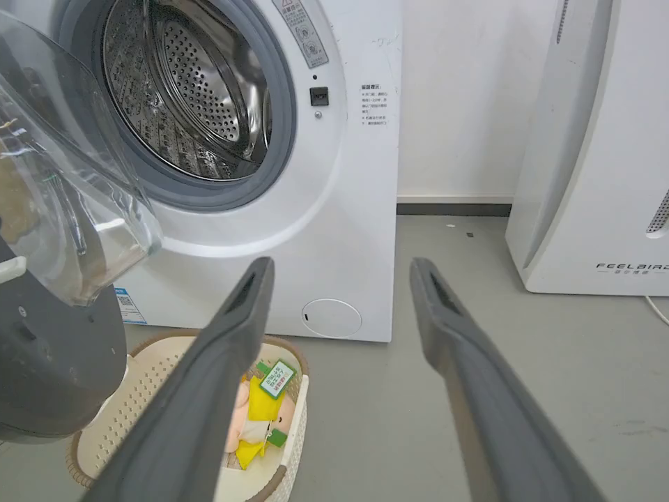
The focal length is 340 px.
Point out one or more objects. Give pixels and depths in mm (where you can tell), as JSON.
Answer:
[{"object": "yellow toy", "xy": [252, 418], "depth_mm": 502}, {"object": "basket", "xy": [131, 408]}]

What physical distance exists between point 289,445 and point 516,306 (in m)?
0.58

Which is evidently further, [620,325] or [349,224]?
[620,325]

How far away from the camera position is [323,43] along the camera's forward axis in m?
0.38

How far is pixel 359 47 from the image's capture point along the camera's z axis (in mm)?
365

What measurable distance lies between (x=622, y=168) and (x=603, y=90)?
0.454ft

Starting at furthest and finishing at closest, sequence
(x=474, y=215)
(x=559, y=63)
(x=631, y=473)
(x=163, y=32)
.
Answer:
(x=474, y=215) → (x=163, y=32) → (x=559, y=63) → (x=631, y=473)

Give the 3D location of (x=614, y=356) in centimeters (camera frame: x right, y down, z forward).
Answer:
(52.6, 19.9, 63.1)

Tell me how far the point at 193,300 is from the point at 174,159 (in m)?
0.33

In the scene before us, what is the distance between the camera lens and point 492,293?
0.79 meters

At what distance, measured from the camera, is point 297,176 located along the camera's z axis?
49.3cm

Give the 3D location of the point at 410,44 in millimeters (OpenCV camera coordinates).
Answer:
(177, -481, 785)

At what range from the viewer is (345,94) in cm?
41.1

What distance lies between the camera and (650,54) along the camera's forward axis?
445mm

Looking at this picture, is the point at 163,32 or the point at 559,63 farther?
the point at 163,32

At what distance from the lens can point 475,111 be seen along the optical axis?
0.85m

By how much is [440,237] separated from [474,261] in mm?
126

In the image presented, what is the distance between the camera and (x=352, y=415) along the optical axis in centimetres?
59.1
